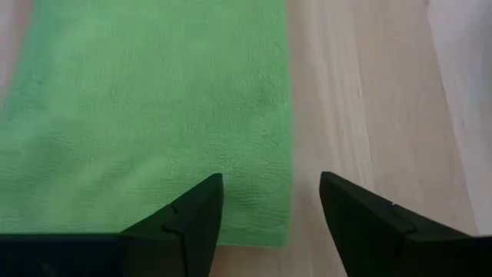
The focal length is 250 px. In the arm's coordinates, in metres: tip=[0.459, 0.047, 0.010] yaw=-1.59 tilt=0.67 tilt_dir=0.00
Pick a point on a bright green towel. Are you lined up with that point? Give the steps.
Bright green towel: at (147, 107)
Going straight down, the gripper lands at: (269, 186)
Error right in the picture ≈ -0.066 m
Error up in the picture ≈ 0.042 m
Picture right, in the arm's axes = (cos(yaw), sin(yaw)) = (cos(-1.59), sin(-1.59)) = (-0.019, -1.000)
Picture up, in the arm's axes = (-sin(yaw), cos(yaw)) = (1.000, -0.019)
Move = error right * picture right + error up * picture up = -0.066 * (-0.019, -1.000) + 0.042 * (1.000, -0.019) = (0.043, 0.065) m
Goal = tip + move = (0.459, 0.047) + (0.043, 0.065) = (0.502, 0.112) m
Length of the move = sqrt(0.043^2 + 0.065^2) = 0.078 m
Lined up (within 0.02 m)? 0.078 >= 0.02, so no
